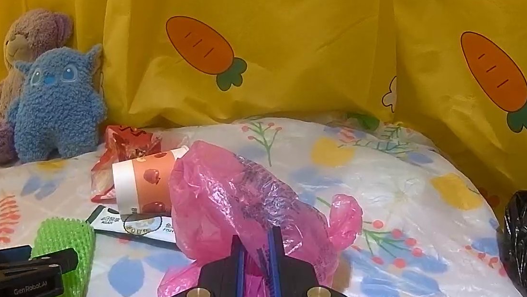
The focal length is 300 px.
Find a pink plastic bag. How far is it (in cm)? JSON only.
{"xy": [237, 196], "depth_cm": 14.5}
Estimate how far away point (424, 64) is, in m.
0.390
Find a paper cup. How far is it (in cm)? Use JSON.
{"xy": [142, 178], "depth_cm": 26.5}
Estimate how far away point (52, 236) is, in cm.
23.0
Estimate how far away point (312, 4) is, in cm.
36.3
